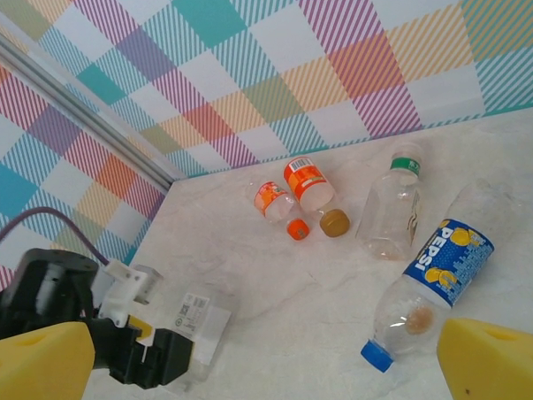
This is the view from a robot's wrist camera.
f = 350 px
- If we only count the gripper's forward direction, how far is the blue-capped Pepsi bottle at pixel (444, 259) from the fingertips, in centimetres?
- 22.2 cm
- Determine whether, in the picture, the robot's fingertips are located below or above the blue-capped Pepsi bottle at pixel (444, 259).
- Below
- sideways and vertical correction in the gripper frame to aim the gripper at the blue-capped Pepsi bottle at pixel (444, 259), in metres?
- Right 0.185 m / down 0.129 m
